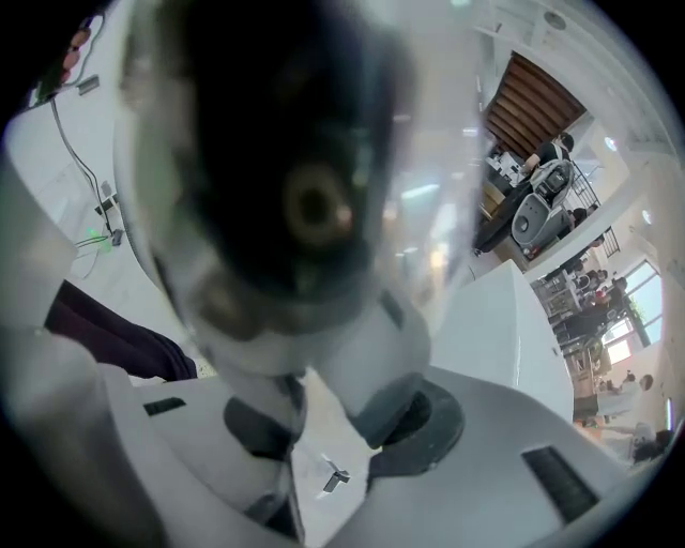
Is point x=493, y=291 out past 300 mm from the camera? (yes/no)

yes

